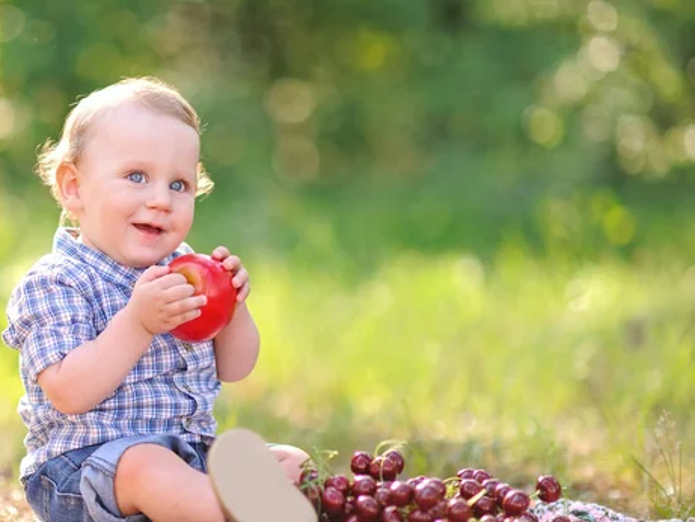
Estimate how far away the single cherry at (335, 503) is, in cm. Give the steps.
Opposite edges: (333, 486), (333, 517)
Actual span ~ 5.6 cm
Apparent span = 517 - 486 = 31 px
Focal length ~ 1240 px
Depth = focal length * actual span / apparent span = 1240 * 5.6 / 31 = 224.0 cm
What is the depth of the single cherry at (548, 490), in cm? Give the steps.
Opposite edges: (548, 474), (548, 503)
Actual span ~ 5.5 cm
Apparent span = 503 - 474 = 29 px
Depth = focal length * actual span / apparent span = 1240 * 5.5 / 29 = 235.2 cm
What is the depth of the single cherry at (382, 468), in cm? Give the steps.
Opposite edges: (369, 468), (397, 468)
Actual span ~ 5.6 cm
Apparent span = 397 - 369 = 28 px
Depth = focal length * actual span / apparent span = 1240 * 5.6 / 28 = 248.0 cm
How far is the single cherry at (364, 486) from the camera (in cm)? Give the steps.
Opposite edges: (350, 486), (377, 486)
Actual span ~ 4.9 cm
Apparent span = 377 - 350 = 27 px
Depth = focal length * actual span / apparent span = 1240 * 4.9 / 27 = 225.0 cm
